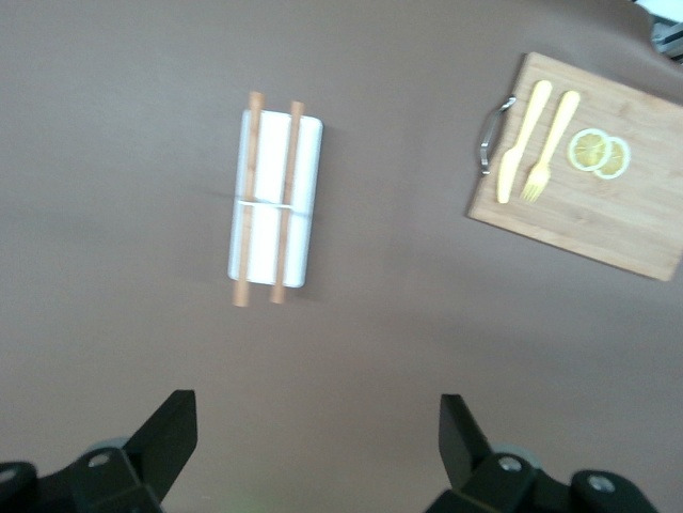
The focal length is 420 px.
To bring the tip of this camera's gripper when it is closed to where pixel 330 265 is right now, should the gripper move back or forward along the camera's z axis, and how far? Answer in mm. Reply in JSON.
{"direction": "forward", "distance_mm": 445}

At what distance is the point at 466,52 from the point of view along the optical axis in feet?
1.866

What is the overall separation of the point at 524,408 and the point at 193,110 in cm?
67.4

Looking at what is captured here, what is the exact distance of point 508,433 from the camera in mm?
669

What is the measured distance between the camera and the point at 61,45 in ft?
1.778

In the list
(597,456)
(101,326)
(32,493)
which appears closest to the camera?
(32,493)

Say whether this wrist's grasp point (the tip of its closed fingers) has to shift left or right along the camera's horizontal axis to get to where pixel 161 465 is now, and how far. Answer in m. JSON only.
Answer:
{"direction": "left", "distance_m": 0.045}

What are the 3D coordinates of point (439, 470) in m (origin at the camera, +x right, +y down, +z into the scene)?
(0.155, 0.344, 0.674)

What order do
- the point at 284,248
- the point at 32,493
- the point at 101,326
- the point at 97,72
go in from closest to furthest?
the point at 32,493, the point at 284,248, the point at 97,72, the point at 101,326

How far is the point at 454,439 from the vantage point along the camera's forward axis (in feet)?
0.422

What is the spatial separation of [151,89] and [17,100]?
0.581ft

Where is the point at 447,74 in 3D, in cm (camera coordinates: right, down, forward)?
(14.3, -25.9, 57.2)

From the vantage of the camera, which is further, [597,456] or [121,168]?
[597,456]

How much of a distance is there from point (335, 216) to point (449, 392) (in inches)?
13.02

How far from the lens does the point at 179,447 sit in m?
0.137

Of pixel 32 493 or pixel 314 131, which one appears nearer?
pixel 32 493

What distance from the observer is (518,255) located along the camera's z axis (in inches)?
24.44

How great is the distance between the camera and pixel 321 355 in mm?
632

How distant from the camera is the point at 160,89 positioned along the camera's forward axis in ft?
1.829

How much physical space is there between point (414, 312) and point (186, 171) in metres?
0.389

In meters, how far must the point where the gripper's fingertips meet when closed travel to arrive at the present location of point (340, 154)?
0.470

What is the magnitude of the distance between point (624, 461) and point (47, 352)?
937 millimetres

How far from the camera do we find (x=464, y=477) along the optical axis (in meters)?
0.118

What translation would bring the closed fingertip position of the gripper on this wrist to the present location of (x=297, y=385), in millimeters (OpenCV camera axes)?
(-63, 129, 474)

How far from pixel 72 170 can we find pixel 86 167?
21mm

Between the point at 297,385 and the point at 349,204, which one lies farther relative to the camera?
the point at 297,385

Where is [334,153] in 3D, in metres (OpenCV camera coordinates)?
(-0.015, -0.152, 0.583)
